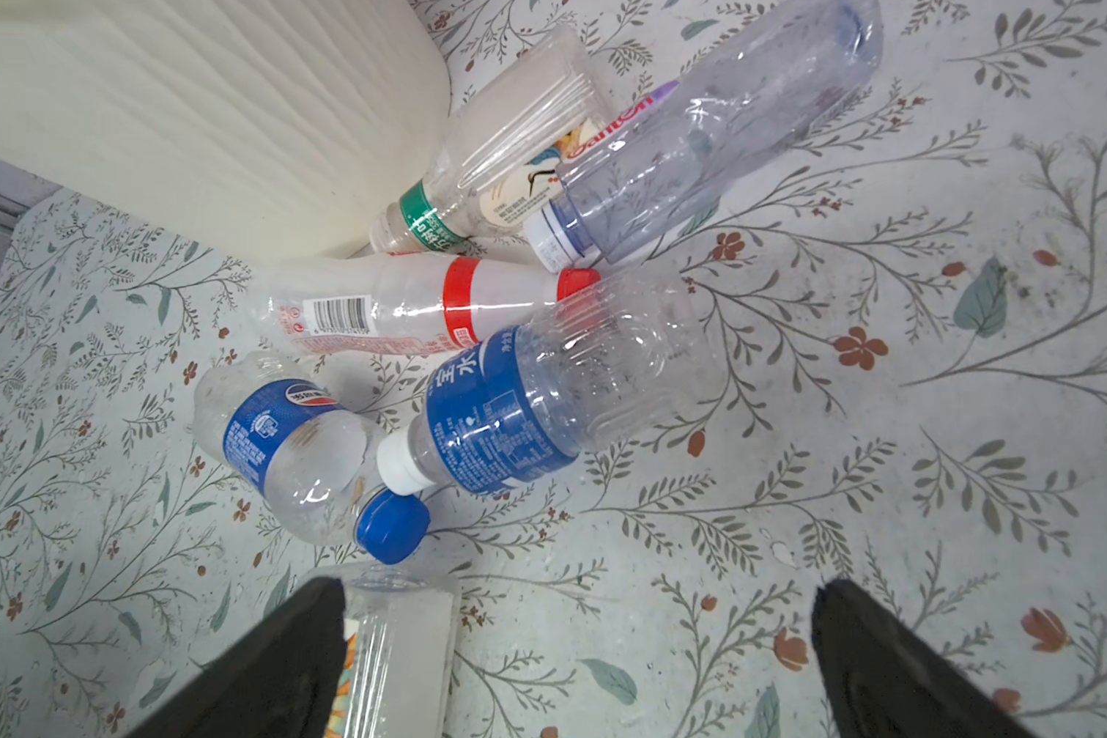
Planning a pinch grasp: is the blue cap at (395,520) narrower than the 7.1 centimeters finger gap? Yep
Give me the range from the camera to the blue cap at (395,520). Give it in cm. The distance from the camera to the blue cap at (395,520) is 23.0 centimeters.
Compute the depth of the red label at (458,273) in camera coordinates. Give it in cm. From the viewpoint of this photo, the red label at (458,273) is 25.2 centimeters away.
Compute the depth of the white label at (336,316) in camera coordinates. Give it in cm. From the viewpoint of this photo, the white label at (336,316) is 26.3 centimeters away.
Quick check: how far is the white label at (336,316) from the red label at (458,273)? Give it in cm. The white label at (336,316) and the red label at (458,273) are 7.2 centimeters apart.
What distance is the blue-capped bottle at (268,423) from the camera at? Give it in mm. The blue-capped bottle at (268,423) appears at a camera distance of 252 millimeters.
